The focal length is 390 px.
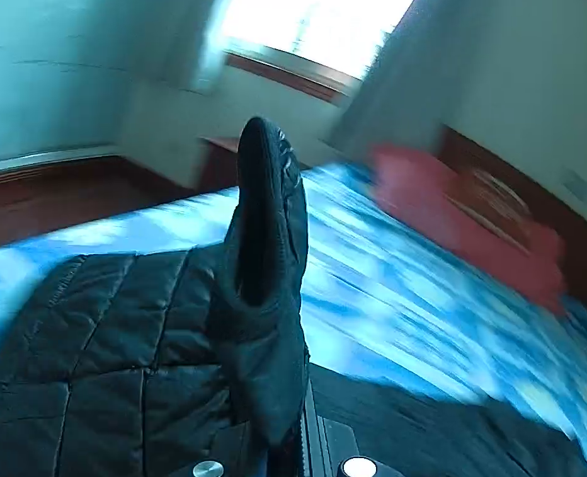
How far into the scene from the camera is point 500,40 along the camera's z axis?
141.4 cm

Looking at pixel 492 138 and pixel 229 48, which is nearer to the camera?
pixel 492 138

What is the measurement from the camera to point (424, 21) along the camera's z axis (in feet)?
4.625

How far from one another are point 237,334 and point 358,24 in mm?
2075

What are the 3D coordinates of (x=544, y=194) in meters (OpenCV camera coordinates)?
(1.111, -0.238, 1.456)

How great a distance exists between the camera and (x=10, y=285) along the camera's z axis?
0.297 metres

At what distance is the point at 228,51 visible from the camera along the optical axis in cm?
190.9

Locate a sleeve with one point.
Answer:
(267,317)

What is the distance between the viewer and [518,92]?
1445 millimetres

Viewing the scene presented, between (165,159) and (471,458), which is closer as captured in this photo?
(471,458)

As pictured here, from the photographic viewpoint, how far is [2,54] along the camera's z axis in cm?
121.7

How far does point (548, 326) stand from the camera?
3.174 ft

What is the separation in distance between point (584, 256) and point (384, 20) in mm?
1478

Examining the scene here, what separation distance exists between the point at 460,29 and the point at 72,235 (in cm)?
168.5

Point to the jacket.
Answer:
(91, 368)

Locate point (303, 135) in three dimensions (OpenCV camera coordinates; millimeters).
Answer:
(52, -505, 1843)

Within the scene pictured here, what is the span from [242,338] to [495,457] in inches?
15.79

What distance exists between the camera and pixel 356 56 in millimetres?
1819

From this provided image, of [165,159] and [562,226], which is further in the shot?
[165,159]
